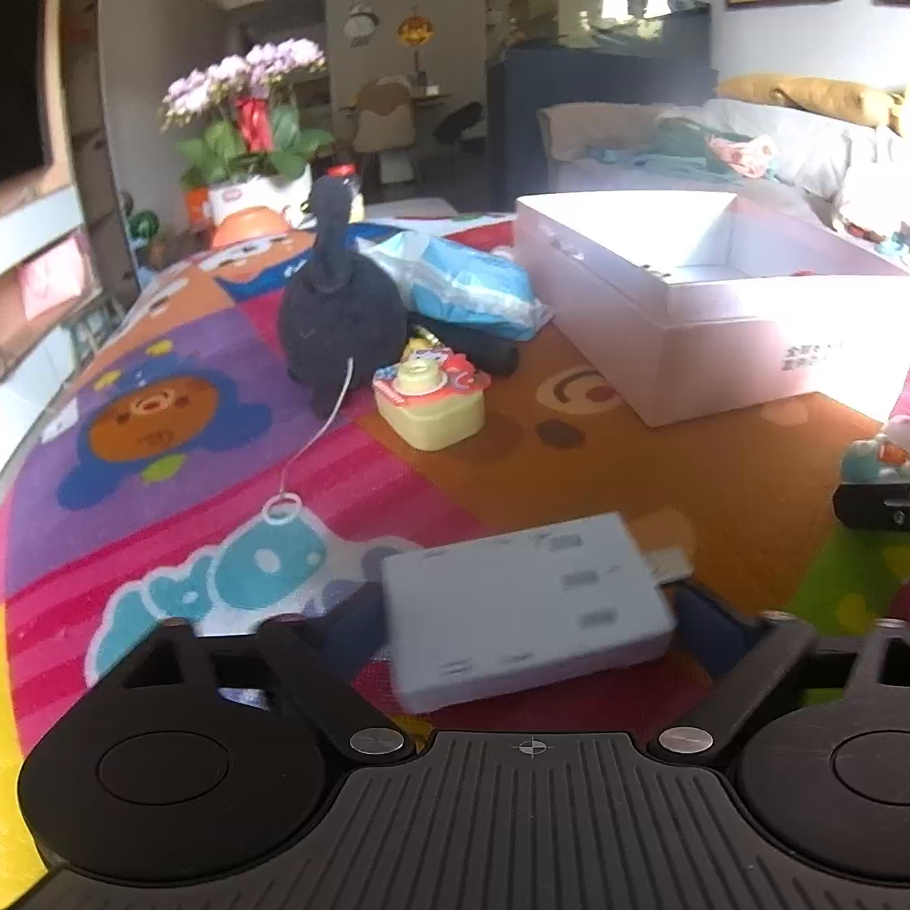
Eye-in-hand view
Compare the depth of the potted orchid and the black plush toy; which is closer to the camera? the black plush toy
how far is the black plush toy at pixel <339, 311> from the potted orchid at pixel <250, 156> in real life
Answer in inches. approx. 40 inches
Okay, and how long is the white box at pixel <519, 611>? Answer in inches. approx. 3 inches
